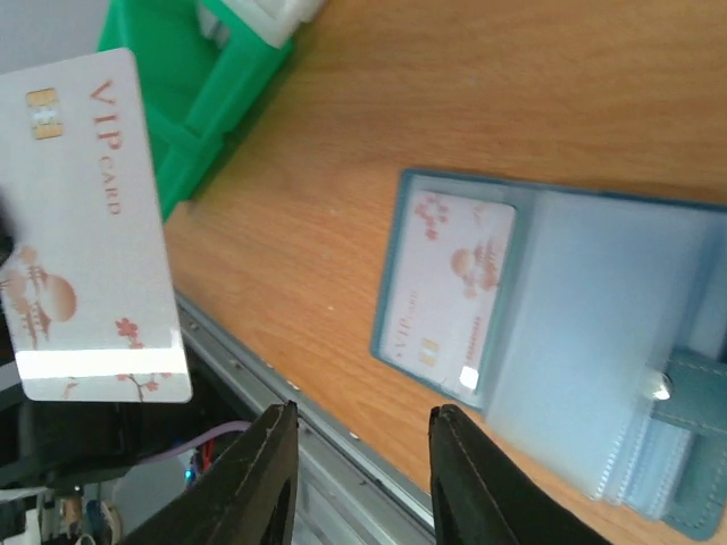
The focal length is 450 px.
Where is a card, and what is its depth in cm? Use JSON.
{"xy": [89, 305], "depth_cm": 11.5}
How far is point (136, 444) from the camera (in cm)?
34.1
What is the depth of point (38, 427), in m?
0.298
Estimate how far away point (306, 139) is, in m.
0.304
